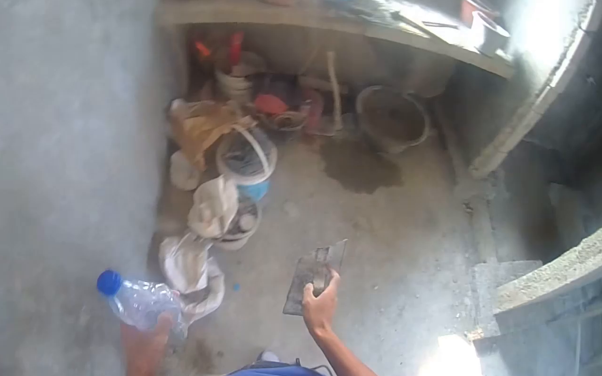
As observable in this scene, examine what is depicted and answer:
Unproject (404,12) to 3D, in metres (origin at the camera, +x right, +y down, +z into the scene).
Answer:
(0.574, -0.880, 1.232)

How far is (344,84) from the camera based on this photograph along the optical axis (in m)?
2.008

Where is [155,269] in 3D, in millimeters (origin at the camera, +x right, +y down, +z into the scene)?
(-765, 443, 1374)

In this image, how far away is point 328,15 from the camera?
3.873 ft

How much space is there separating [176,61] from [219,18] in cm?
56.7

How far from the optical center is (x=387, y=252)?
1.632 meters

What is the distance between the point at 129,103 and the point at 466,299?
208.4 cm

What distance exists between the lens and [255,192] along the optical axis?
1.530 meters

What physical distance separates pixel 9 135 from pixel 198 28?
4.969 feet

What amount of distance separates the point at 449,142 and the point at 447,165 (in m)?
0.171

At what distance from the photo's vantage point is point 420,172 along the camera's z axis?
1925mm

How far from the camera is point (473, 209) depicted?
6.154 feet

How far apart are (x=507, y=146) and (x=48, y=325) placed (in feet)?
8.571

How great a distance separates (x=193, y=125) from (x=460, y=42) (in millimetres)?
1510

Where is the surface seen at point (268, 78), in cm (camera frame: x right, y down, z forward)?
(-17.3, -63.5, 160.1)

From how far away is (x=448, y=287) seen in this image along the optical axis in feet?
5.137

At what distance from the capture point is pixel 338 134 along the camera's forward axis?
200.4 centimetres

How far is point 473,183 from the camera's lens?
191.6cm
